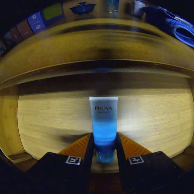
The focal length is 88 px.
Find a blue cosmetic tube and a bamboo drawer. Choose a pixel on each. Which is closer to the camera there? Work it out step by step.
Blue cosmetic tube: pixel (103, 121), depth ≈ 12.1 cm
Bamboo drawer: pixel (160, 118), depth ≈ 16.5 cm
Compare the depths: 12.1 < 16.5
Closer to the camera: blue cosmetic tube
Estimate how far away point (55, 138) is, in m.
0.158
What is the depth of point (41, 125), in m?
0.163
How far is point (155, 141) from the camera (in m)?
0.156
